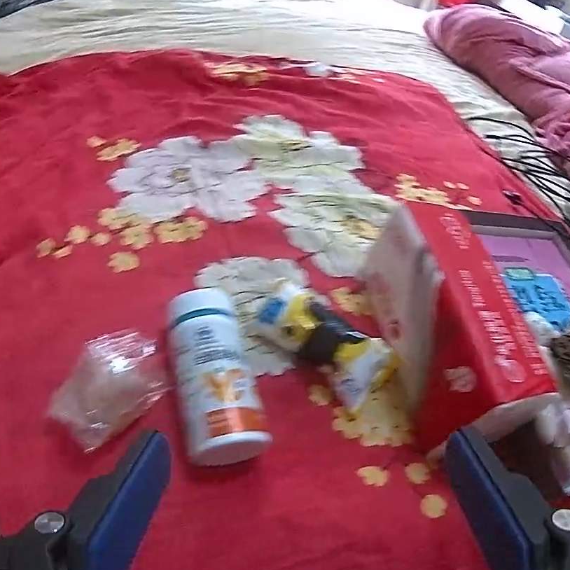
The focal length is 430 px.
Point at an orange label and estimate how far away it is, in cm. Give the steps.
Position in the image: (227, 421)
Endpoints: (207, 424), (263, 416)
Apparent size = √((263 − 207)² + (424 − 416)²) = 57 px
Real size ≈ 3.3 cm
Depth = focal length × real size / apparent size = 430 × 3.3 / 57 = 24.9 cm
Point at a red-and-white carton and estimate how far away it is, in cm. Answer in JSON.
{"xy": [473, 364], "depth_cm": 24.9}
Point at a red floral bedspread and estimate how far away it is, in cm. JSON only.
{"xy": [103, 187], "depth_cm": 38.2}
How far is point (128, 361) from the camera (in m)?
0.242
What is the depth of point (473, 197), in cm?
52.0
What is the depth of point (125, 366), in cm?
23.9
